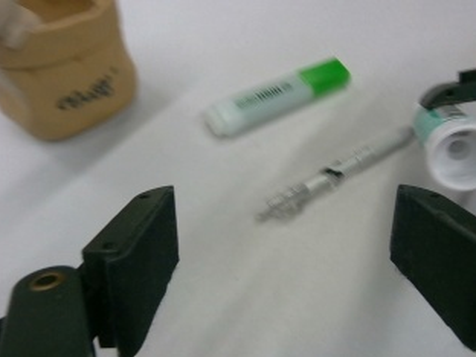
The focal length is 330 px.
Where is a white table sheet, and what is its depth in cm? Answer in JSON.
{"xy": [241, 290], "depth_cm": 18.6}
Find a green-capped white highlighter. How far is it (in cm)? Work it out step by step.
Position in the image: (278, 96)
Opposite edges: (271, 82), (283, 113)
Size in the image = sqrt((283 - 271)**2 + (113 - 82)**2) = 33 px
True size ~ 2.4 cm
Distance = focal length * true size / size in the image = 330 * 2.4 / 33 = 24.0 cm
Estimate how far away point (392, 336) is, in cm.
18.6
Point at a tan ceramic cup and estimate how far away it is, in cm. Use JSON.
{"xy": [61, 72], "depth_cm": 17.3}
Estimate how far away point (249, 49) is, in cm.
27.7
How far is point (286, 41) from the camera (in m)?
0.288
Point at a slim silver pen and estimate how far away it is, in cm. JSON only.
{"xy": [331, 174], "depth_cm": 22.0}
